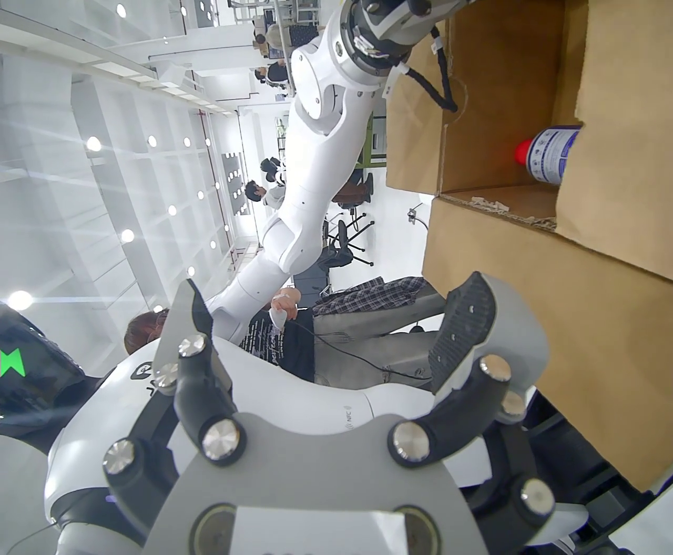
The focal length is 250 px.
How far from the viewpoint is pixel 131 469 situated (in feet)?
0.197

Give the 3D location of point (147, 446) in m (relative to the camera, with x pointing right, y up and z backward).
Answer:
(-0.051, -0.049, -0.067)

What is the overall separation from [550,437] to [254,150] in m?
6.826

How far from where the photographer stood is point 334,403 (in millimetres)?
399

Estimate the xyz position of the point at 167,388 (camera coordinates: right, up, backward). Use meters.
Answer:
(-0.052, -0.037, -0.079)

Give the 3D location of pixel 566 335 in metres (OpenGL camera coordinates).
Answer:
(0.171, -0.045, -0.168)

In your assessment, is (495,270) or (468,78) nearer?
(495,270)

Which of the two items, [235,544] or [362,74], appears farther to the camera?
[362,74]

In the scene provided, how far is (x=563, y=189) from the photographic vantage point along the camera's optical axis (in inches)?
6.09

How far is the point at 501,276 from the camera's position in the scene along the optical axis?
0.227 m

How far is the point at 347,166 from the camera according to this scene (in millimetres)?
338

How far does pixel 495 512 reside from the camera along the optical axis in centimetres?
5.6

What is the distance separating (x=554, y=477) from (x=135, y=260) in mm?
6029

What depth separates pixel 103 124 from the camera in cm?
399.6

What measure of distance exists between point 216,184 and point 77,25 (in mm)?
3713

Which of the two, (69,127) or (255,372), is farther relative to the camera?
(69,127)

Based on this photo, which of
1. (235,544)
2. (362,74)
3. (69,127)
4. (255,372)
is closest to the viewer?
(235,544)

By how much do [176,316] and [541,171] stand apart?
37.2 cm

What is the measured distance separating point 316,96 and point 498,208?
229mm

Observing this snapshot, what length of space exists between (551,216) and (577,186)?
70mm

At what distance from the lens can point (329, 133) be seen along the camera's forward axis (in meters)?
0.299

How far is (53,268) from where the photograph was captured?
350.5 centimetres

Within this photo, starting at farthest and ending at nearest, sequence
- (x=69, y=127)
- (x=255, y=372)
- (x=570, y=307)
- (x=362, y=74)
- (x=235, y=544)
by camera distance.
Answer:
(x=69, y=127) → (x=255, y=372) → (x=362, y=74) → (x=570, y=307) → (x=235, y=544)
